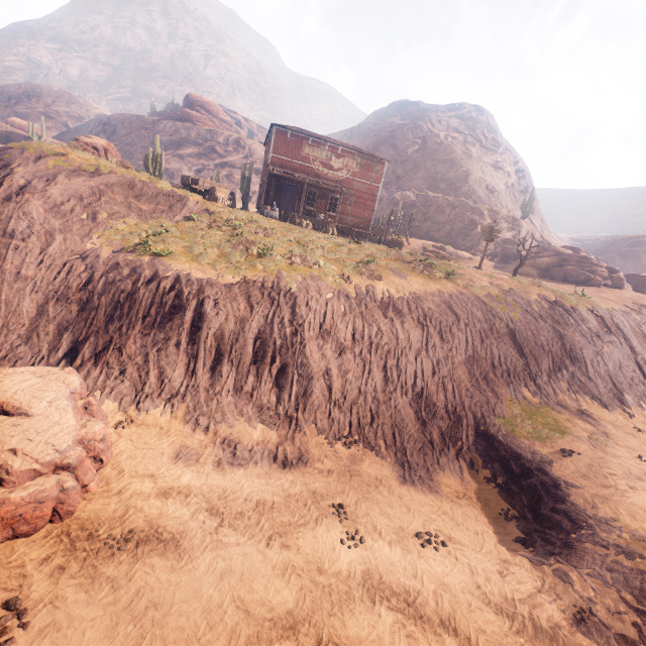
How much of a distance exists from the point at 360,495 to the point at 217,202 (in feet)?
64.7

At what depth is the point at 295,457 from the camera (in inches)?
420

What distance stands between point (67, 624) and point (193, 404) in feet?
21.2

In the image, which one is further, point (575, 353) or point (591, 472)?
point (575, 353)

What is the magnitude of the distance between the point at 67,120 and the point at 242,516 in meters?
83.1

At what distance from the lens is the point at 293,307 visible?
1328 cm

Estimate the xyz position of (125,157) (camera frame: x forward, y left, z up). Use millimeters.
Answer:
(52250, 31921, 26696)

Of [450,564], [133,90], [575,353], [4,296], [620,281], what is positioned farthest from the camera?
[133,90]

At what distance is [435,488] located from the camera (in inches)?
424

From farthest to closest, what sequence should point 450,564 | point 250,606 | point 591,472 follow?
point 591,472, point 450,564, point 250,606

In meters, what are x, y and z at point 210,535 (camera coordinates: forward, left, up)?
(7.52, 2.62, -4.95)

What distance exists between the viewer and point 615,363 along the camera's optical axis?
16750 mm

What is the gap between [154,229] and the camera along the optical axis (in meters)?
16.6

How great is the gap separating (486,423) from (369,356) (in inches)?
206

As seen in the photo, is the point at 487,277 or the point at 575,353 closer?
the point at 575,353

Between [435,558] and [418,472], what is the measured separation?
3182mm

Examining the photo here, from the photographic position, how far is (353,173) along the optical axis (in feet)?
91.9

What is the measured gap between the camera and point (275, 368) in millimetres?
12570

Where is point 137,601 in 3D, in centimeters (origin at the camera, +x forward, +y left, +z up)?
(604, 346, -520)

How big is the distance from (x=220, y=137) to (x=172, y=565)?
60.8 m

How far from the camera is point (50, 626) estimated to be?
17.8ft

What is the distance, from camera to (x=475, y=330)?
1521cm

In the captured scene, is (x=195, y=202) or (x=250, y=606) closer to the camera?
(x=250, y=606)
